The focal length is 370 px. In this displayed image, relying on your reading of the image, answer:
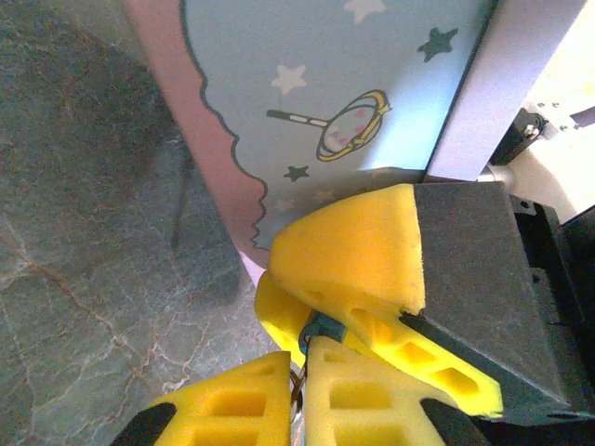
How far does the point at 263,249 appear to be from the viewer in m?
0.11

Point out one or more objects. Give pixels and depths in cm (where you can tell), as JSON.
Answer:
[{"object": "padlock", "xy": [322, 326], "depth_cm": 9.4}, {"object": "tin", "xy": [353, 84], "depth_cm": 6.7}, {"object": "table", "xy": [84, 279], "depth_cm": 11.3}, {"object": "key", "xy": [297, 395]}]

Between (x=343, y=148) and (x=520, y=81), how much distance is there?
0.04 meters

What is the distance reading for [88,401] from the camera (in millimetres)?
105

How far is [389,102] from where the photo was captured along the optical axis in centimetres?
7.2

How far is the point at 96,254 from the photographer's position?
118 mm

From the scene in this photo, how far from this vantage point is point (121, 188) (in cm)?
13.4

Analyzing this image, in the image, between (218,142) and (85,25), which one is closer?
(218,142)

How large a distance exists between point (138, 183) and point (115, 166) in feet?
0.04

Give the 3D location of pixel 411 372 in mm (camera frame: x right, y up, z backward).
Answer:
(28, -35, -85)

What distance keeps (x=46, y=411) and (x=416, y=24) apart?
123 millimetres

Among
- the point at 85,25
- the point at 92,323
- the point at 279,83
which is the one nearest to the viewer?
the point at 279,83

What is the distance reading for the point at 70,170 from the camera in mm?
116

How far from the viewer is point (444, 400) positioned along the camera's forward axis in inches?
2.47

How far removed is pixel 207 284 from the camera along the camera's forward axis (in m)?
0.17

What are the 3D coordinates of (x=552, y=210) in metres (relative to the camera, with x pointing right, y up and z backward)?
(0.080, 0.004, -0.111)

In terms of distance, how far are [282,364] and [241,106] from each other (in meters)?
0.05

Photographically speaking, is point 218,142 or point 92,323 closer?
point 218,142
